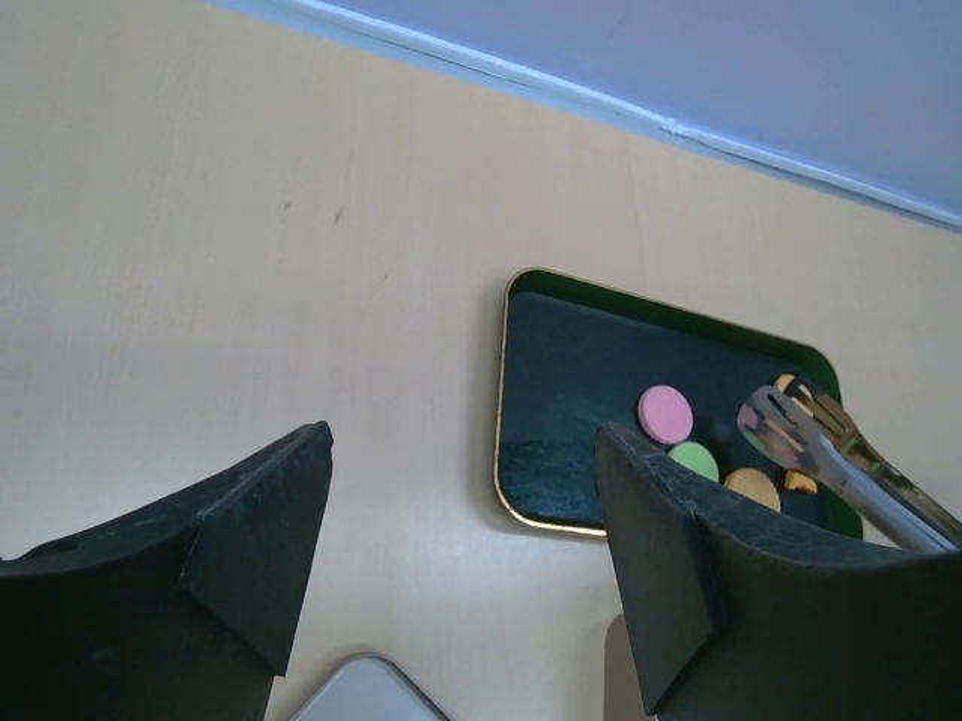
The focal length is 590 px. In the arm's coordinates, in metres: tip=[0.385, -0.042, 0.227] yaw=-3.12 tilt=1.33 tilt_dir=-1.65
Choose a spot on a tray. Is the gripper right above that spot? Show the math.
Tray: pixel (586, 346)
Where the gripper would land: (340, 542)
Error right in the image ≈ 0.165 m
Error up in the image ≈ 0.146 m
Image right, in the arm's axes = (cos(yaw), sin(yaw)) = (cos(-3.12), sin(-3.12)) = (-1.000, -0.022)
Image up, in the arm's axes = (-sin(yaw), cos(yaw)) = (0.022, -1.000)
Move = error right · image right + error up · image up = 0.165 · (-1.000, -0.022) + 0.146 · (0.022, -1.000) = (-0.162, -0.150) m
New position = tip + move = (0.385, -0.042) + (-0.162, -0.150) = (0.223, -0.192) m
Distance to move = √((-0.162)² + (-0.150)²) = 0.221 m
Lined up (within 0.02 m)? 0.221 ≥ 0.02, so no
